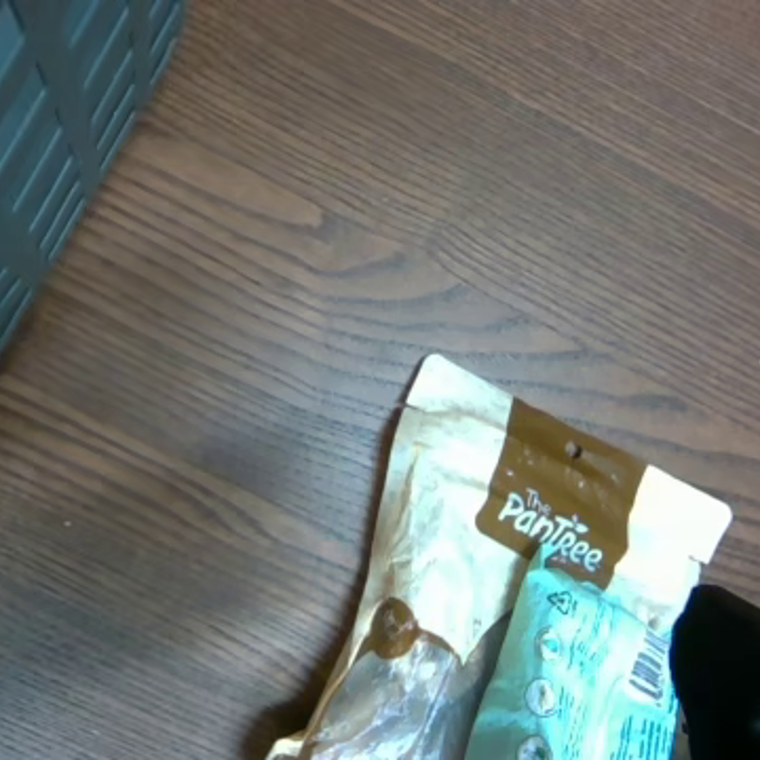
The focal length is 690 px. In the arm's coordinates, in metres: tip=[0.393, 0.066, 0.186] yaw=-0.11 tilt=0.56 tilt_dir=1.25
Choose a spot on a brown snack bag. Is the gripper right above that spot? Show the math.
Brown snack bag: pixel (503, 484)
Going straight down, the gripper lands at: (243, 502)
Offset right in the picture ≈ 0.106 m
Offset up in the picture ≈ 0.010 m
Picture right, in the arm's axes = (cos(yaw), sin(yaw)) = (cos(-0.11), sin(-0.11)) = (0.994, -0.110)
Picture up, in the arm's axes = (-sin(yaw), cos(yaw)) = (0.110, 0.994)
Move = offset right × picture right + offset up × picture up = 0.106 × (0.994, -0.110) + 0.010 × (0.110, 0.994) = (0.106, -0.002) m
Goal = tip + move = (0.393, 0.066) + (0.106, -0.002) = (0.499, 0.064) m
Length of the move = √(0.106² + (-0.002)²) = 0.106 m
Lined up (within 0.02 m)? 0.106 ≥ 0.02, so no
